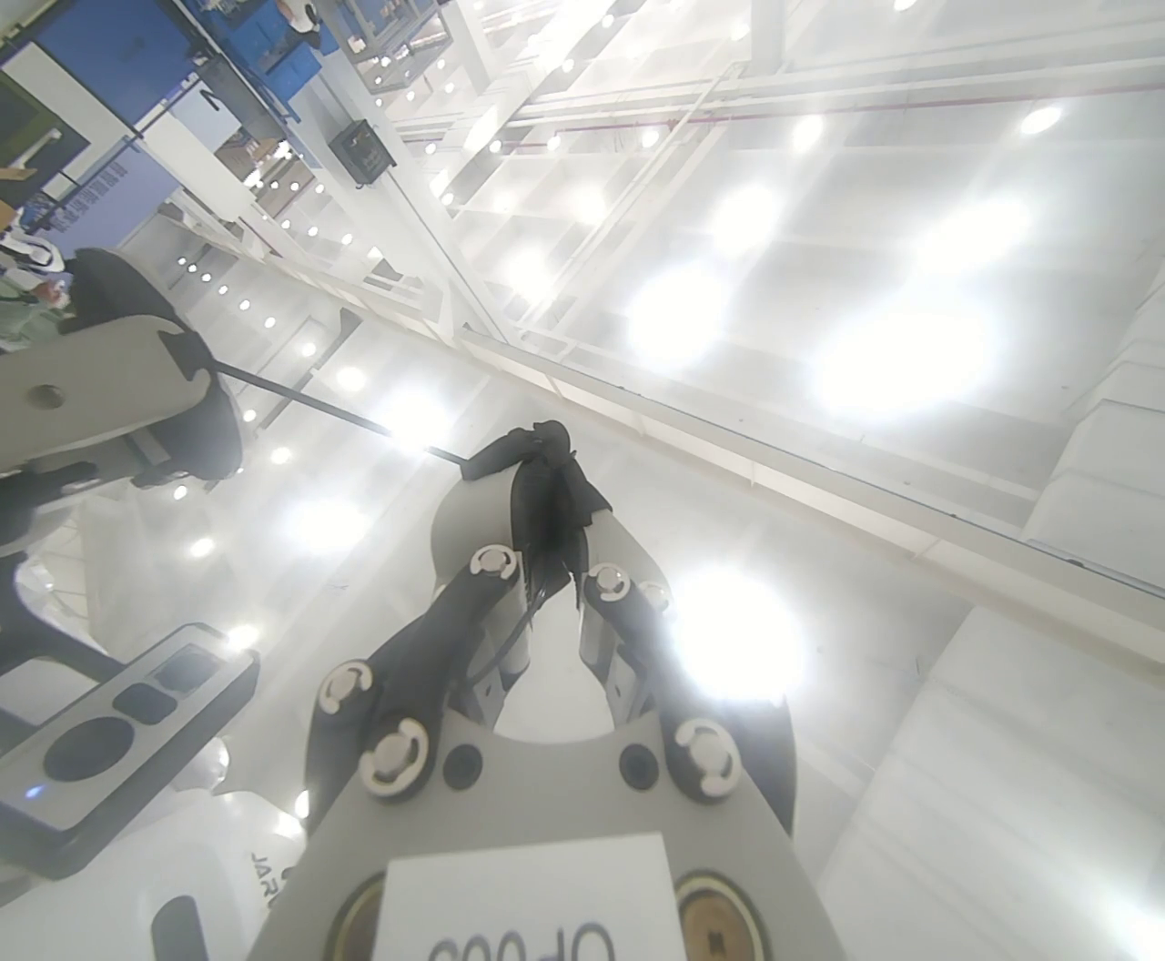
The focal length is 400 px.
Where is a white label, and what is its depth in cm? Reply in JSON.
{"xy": [601, 899], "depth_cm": 5.0}
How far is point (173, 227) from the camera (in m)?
5.699
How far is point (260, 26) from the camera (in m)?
3.705
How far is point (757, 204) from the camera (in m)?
4.288
